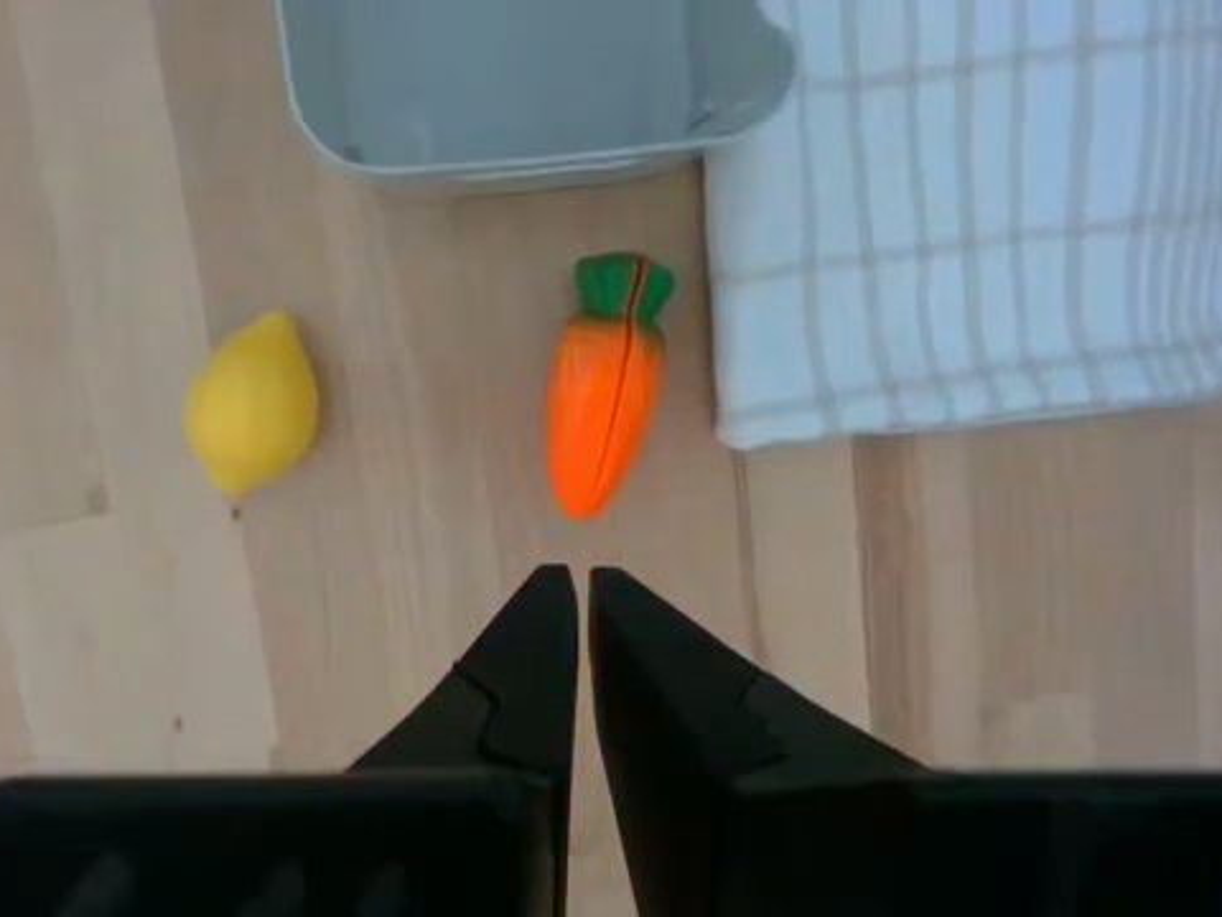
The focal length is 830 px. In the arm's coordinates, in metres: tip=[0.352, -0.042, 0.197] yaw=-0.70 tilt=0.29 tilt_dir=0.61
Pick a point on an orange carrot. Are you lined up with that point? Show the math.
Orange carrot: at (602, 406)
Where the gripper would land: (501, 481)
Offset right in the picture ≈ 0.031 m
Offset up in the picture ≈ 0.028 m
Picture right, in the arm's axes = (cos(yaw), sin(yaw)) = (cos(-0.70), sin(-0.70)) = (0.765, -0.644)
Picture up, in the arm's axes = (-sin(yaw), cos(yaw)) = (0.644, 0.765)
Move = offset right × picture right + offset up × picture up = 0.031 × (0.765, -0.644) + 0.028 × (0.644, 0.765) = (0.042, 0.001) m
Goal = tip + move = (0.352, -0.042) + (0.042, 0.001) = (0.394, -0.041) m
Distance to move = √(0.042² + 0.001²) = 0.042 m
Lined up (within 0.02 m)? 0.042 ≥ 0.02, so no
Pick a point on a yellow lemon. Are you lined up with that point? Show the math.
Yellow lemon: at (255, 403)
Where the gripper would land: (501, 481)
Offset right in the picture ≈ -0.080 m
Offset up in the picture ≈ 0.028 m
Picture right, in the arm's axes = (cos(yaw), sin(yaw)) = (cos(-0.70), sin(-0.70)) = (0.765, -0.644)
Picture up, in the arm's axes = (-sin(yaw), cos(yaw)) = (0.644, 0.765)
Move = offset right × picture right + offset up × picture up = -0.080 × (0.765, -0.644) + 0.028 × (0.644, 0.765) = (-0.043, 0.073) m
Goal = tip + move = (0.352, -0.042) + (-0.043, 0.073) = (0.309, 0.031) m
Distance to move = √((-0.043)² + 0.073²) = 0.085 m
Lined up (within 0.02 m)? 0.085 ≥ 0.02, so no
